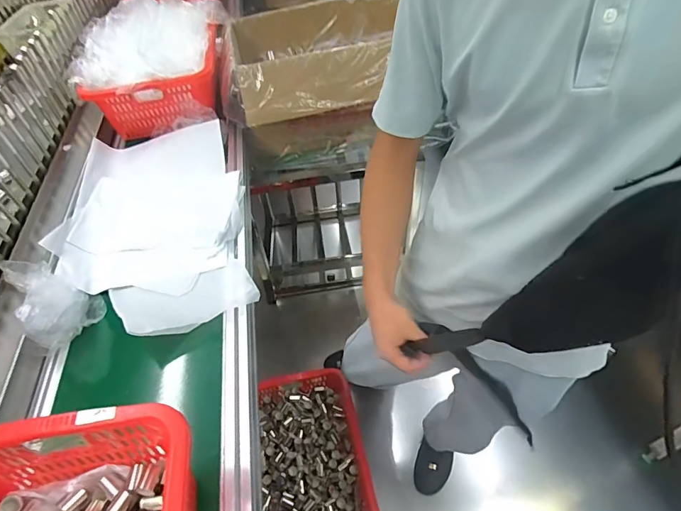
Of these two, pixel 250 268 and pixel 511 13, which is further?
pixel 250 268

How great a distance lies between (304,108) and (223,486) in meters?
0.935

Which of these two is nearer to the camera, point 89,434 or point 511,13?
point 511,13

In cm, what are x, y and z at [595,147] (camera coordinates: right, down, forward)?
(26.6, -11.2, 46.3)

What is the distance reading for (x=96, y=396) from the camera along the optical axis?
0.764 metres

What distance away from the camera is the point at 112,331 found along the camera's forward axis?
0.809 metres

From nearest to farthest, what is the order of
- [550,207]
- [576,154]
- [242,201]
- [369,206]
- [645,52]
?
[645,52]
[576,154]
[550,207]
[369,206]
[242,201]

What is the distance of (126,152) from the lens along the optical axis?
44.51 inches

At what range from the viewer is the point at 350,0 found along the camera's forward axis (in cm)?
134.4

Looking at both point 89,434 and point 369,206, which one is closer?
point 89,434

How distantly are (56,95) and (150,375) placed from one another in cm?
85.3

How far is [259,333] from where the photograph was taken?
5.983 feet

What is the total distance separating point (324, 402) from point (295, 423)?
0.119 m

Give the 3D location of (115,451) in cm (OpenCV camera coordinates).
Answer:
(-31.3, 27.4, 56.0)

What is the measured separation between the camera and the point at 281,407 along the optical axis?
4.401 ft

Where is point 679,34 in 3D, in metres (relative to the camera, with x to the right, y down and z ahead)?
(0.299, -0.195, 0.400)

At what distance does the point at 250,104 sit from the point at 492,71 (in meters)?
0.806

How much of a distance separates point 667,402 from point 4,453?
7.872ft

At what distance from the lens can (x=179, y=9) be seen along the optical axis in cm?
121.1

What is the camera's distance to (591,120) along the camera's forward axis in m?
0.450

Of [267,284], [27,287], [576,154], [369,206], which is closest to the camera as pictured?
[576,154]

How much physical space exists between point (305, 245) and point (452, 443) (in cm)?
112.0

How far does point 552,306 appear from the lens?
1.762 ft
